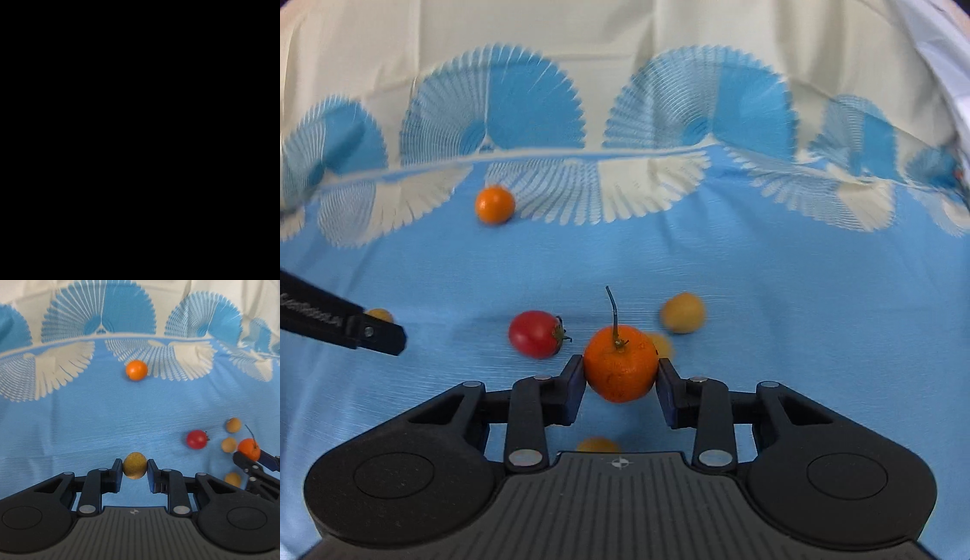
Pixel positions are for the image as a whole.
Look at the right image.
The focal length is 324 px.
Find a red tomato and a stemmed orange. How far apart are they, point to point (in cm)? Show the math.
Red tomato: pixel (533, 333), depth ≈ 18.3 cm
Stemmed orange: pixel (621, 365), depth ≈ 11.7 cm
Gap in the image plane ≈ 5.1 cm
Depth gap = 18.3 - 11.7 = 6.6 cm
Distance = √(gap in the image plane² + depth gap²) = √(5.1² + 6.6²) = 8.3 cm
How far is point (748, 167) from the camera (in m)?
0.336
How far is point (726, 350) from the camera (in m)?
0.190
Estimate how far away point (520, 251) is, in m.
0.260
